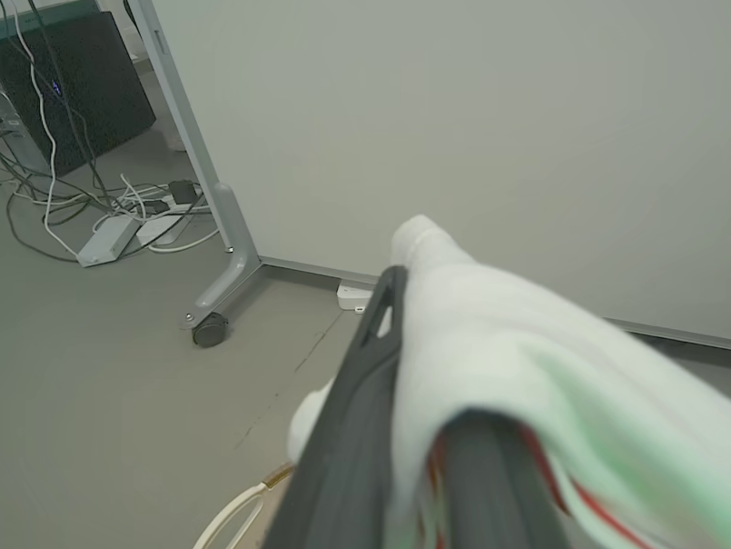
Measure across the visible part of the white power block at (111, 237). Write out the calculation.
Physical size ≈ 16.8 cm
Edge pixels: (89, 266), (129, 216)
Size in pixels = √((129 − 89)² + (266 − 216)²) = 64 px
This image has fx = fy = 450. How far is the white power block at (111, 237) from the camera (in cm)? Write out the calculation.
Distance = focal length × physical size ÷ size in pixels = 450 × 16.8 ÷ 64 = 118.1 cm
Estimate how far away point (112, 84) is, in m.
1.64
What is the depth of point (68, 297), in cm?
97.6
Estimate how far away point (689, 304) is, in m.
0.61
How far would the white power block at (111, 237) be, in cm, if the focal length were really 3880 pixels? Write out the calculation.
Distance = focal length × physical size ÷ size in pixels = 3880 × 16.8 ÷ 64 = 1018.5 cm
